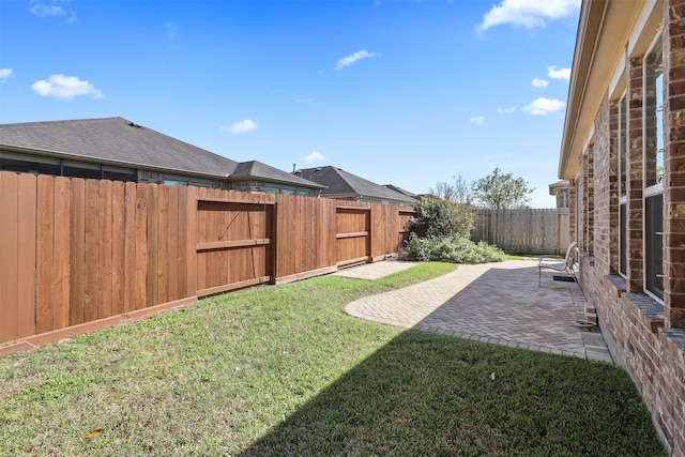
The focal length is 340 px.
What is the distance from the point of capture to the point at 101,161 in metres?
11.4

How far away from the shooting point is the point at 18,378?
9.78ft

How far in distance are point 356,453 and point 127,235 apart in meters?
4.01

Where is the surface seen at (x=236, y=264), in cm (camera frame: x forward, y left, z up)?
(630, 197, -67)

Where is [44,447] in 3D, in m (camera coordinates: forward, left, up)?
(2.17, 1.90, -1.40)

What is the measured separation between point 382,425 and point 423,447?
1.10ft

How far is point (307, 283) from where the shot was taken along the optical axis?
716 centimetres

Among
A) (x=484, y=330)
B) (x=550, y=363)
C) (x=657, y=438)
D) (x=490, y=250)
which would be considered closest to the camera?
(x=657, y=438)

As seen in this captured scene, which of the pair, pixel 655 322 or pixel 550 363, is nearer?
pixel 655 322

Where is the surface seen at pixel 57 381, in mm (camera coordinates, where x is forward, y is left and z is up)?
(2959, 2475, -1328)

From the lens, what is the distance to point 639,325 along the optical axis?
7.95ft

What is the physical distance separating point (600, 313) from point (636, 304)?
2318 mm

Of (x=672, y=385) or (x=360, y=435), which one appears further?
(x=360, y=435)

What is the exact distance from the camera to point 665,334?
72.8 inches

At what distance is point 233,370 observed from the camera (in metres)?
3.31

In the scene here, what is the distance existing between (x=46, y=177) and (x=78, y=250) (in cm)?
88

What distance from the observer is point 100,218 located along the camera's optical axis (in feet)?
13.8

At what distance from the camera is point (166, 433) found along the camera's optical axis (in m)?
2.35

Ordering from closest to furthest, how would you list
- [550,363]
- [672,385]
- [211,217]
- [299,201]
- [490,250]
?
[672,385], [550,363], [211,217], [299,201], [490,250]

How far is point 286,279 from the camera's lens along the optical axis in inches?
287

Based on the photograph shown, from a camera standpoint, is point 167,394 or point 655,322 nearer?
point 655,322

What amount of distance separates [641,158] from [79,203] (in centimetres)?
572

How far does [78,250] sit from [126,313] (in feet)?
3.32
